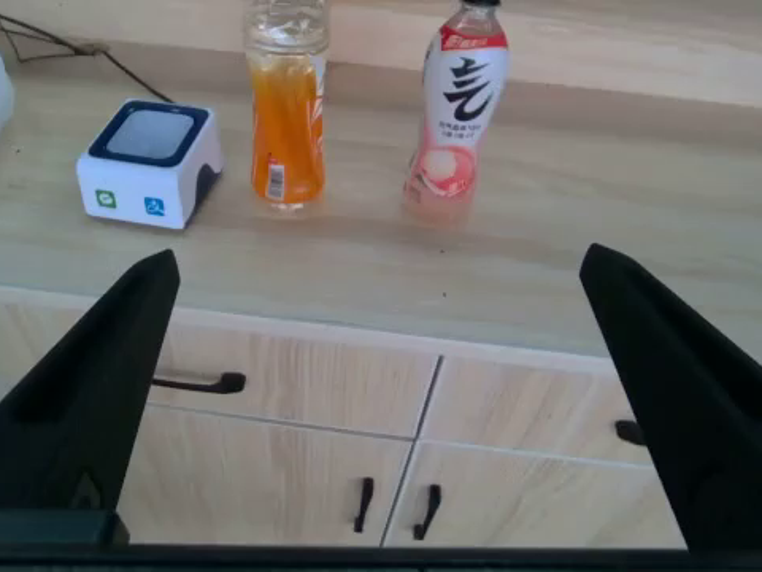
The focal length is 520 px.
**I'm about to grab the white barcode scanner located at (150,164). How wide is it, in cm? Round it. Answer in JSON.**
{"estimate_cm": 12}

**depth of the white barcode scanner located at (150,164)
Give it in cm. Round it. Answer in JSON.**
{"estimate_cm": 44}

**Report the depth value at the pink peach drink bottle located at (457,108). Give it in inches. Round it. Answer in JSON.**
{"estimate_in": 16}

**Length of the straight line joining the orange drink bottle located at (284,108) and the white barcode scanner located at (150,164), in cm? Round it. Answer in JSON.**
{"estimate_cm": 13}

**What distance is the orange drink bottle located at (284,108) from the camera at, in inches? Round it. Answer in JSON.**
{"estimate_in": 17}

